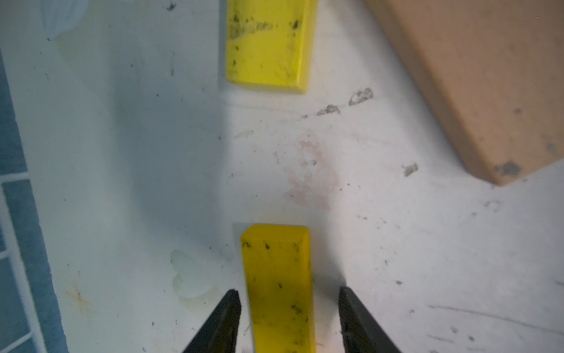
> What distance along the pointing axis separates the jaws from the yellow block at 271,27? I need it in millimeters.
20
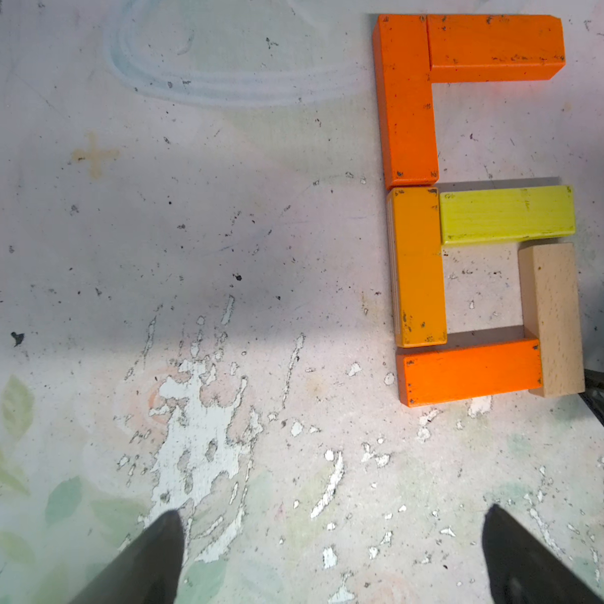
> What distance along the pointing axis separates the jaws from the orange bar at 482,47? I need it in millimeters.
184
